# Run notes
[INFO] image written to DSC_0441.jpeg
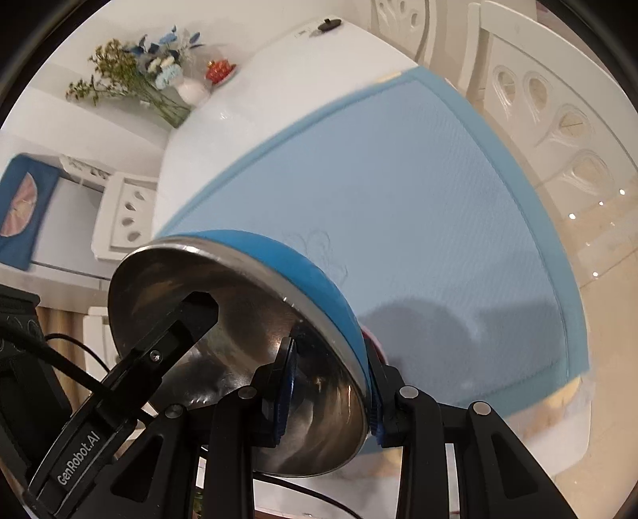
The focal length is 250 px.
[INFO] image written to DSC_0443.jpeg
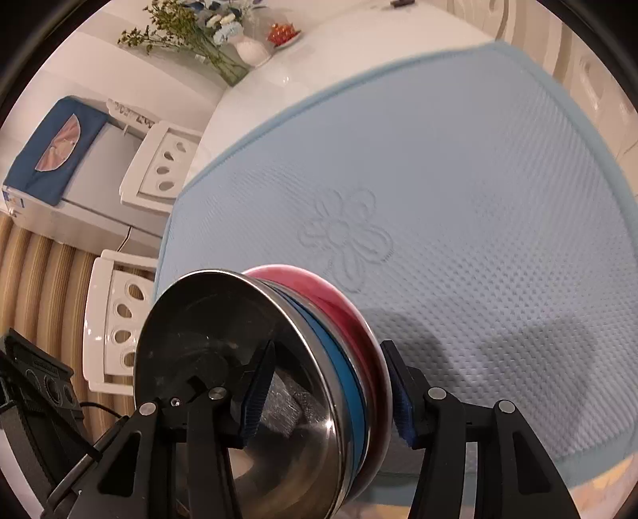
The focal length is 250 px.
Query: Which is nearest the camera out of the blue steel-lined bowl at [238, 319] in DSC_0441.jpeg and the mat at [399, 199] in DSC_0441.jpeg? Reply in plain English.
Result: The blue steel-lined bowl sits closer.
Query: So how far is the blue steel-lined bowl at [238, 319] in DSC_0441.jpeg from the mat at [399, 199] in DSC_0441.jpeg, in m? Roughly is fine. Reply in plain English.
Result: Best guess: 0.22 m.
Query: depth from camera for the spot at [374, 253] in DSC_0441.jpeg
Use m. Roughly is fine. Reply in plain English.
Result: Close to 0.26 m.
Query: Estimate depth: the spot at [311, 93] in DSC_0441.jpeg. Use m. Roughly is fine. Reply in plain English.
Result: Maybe 0.38 m.
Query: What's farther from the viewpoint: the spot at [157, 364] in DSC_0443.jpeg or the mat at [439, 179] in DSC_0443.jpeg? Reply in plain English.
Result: The mat at [439, 179] in DSC_0443.jpeg is more distant.
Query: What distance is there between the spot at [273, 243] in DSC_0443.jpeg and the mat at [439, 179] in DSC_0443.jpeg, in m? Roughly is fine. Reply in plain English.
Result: My estimate is 0.18 m.
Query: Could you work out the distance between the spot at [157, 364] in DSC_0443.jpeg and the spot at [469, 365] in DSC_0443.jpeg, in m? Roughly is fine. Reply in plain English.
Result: 0.20 m or so.
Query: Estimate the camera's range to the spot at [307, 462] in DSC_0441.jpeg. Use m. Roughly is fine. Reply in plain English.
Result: The camera is 0.11 m from the spot at [307, 462] in DSC_0441.jpeg.
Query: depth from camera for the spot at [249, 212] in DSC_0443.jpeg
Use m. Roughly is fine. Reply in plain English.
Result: 0.30 m.
